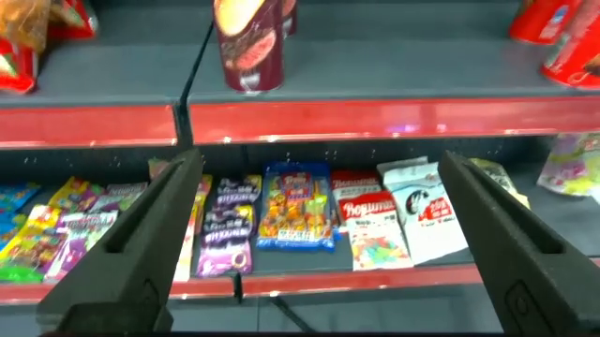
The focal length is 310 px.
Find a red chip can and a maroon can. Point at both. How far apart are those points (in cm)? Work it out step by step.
Red chip can: at (545, 15), depth: about 40.1 cm
Maroon can: at (248, 19), depth: about 26.9 cm
Difference in the image plane: about 36.9 cm
Depth difference = 40.1 - 26.9 = 13.2 cm
Straight-line distance = sqrt(difference in the image plane^2 + depth difference^2) = sqrt(36.9^2 + 13.2^2) = 39.2 cm
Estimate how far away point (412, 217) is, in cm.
67.4
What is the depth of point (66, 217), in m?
0.691
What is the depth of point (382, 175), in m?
0.761
